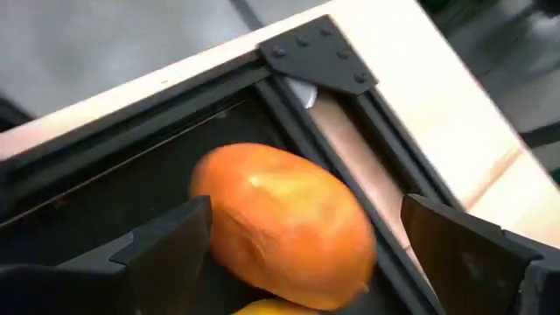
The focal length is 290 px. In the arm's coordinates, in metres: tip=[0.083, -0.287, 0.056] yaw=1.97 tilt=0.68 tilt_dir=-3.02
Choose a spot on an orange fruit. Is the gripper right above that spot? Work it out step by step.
Orange fruit: at (282, 225)
Spot straight below the gripper: (313, 206)
Offset right in the image ≈ -0.012 m
Offset up in the image ≈ -0.007 m
Image right, in the arm's axes = (cos(yaw), sin(yaw)) = (cos(1.97), sin(1.97)) = (-0.389, 0.921)
Image up, in the arm's axes = (-sin(yaw), cos(yaw)) = (-0.921, -0.389)
Move = offset right × image right + offset up × image up = -0.012 × (-0.389, 0.921) + (-0.007) × (-0.921, -0.389) = (0.011, -0.008) m
Target = tip + move = (0.083, -0.287) + (0.011, -0.008) = (0.094, -0.295) m
Distance to move = √(0.011² + (-0.008)²) = 0.014 m
Lined up (within 0.02 m)? 0.014 < 0.02, so yes
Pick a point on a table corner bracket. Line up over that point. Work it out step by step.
Table corner bracket: at (317, 53)
Spot straight below the gripper: (313, 206)
Offset right in the image ≈ 0.024 m
Offset up in the image ≈ 0.113 m
Image right, in the arm's axes = (cos(yaw), sin(yaw)) = (cos(1.97), sin(1.97)) = (-0.389, 0.921)
Image up, in the arm's axes = (-sin(yaw), cos(yaw)) = (-0.921, -0.389)
Move = offset right × image right + offset up × image up = 0.024 × (-0.389, 0.921) + 0.113 × (-0.921, -0.389) = (-0.113, -0.022) m
Target = tip + move = (0.083, -0.287) + (-0.113, -0.022) = (-0.030, -0.309) m
Distance to move = √((-0.113)² + (-0.022)²) = 0.115 m
Lined up already (within 0.02 m)? 0.115 ≥ 0.02, so no
